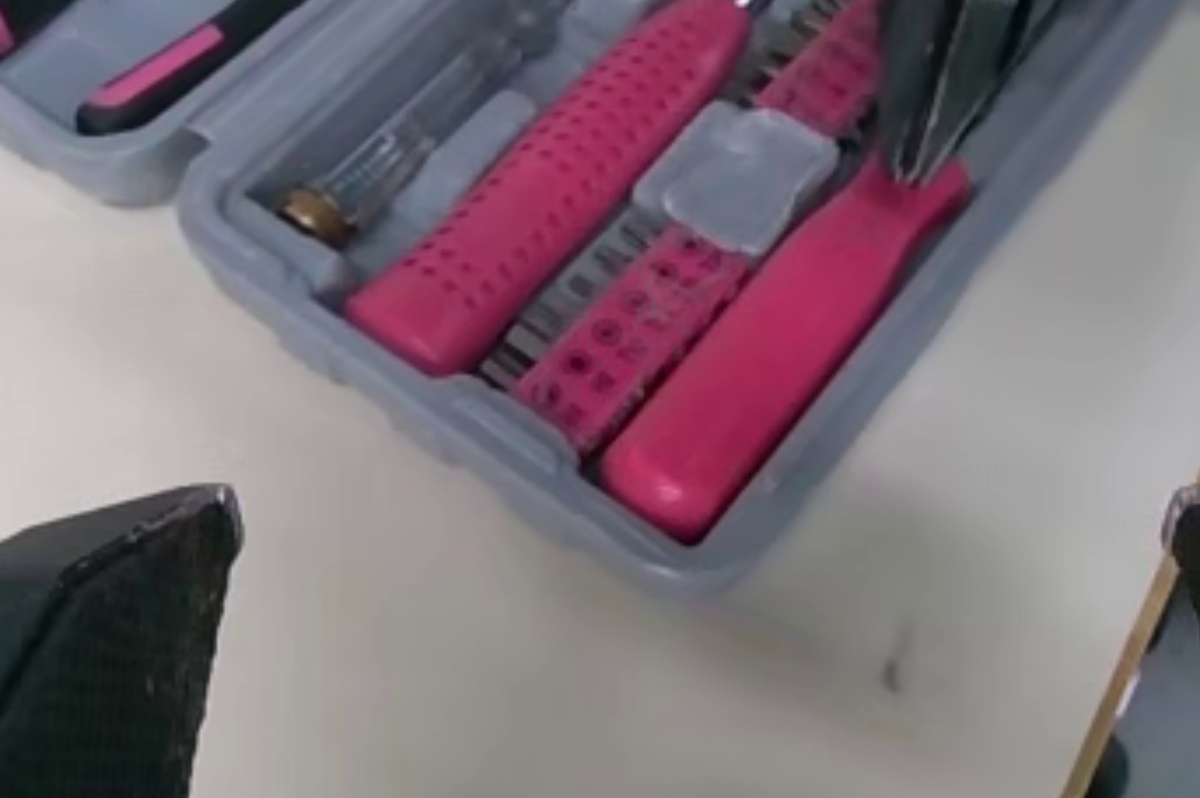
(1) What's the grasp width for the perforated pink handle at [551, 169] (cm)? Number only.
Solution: 2.3
